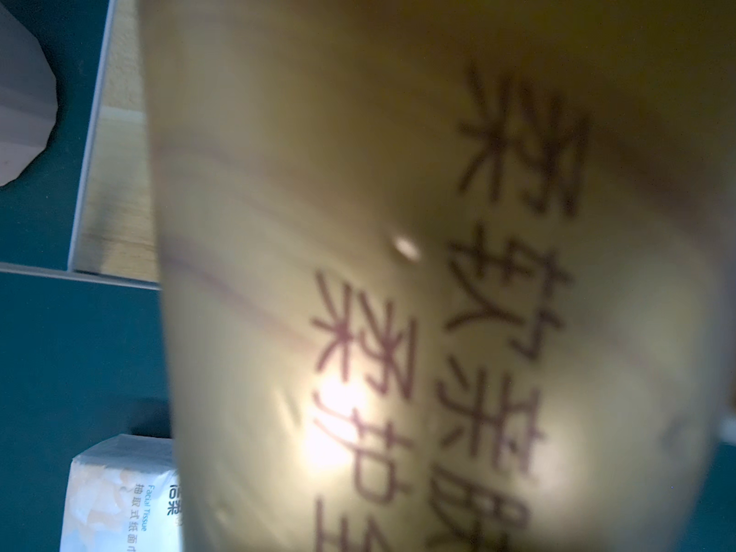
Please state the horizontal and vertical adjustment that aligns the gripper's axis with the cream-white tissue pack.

About 199 millimeters left and 141 millimeters down.

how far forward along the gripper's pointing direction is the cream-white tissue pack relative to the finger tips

Around 76 millimeters forward.

